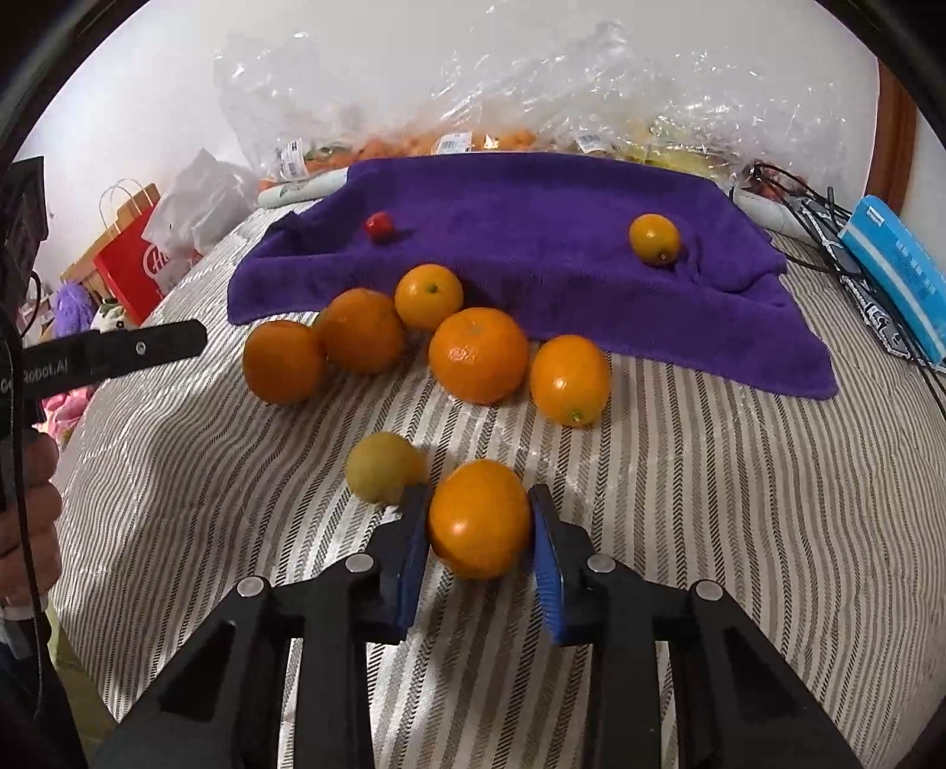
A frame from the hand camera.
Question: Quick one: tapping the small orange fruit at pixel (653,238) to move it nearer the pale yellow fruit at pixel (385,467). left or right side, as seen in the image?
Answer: Right

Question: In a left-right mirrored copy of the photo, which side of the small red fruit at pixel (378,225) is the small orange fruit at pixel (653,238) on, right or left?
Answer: Left

